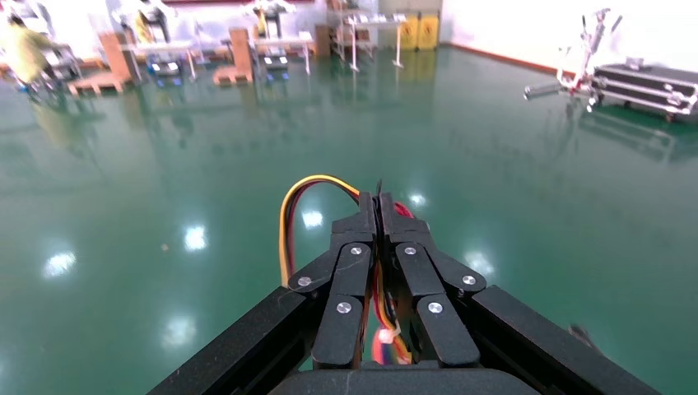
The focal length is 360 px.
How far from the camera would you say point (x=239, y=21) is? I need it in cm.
It's 318.1 centimeters away.
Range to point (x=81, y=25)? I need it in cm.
Point (x=81, y=25) sits about 281.7 centimeters away.
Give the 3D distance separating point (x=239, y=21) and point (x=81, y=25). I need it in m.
roughly 1.217 meters
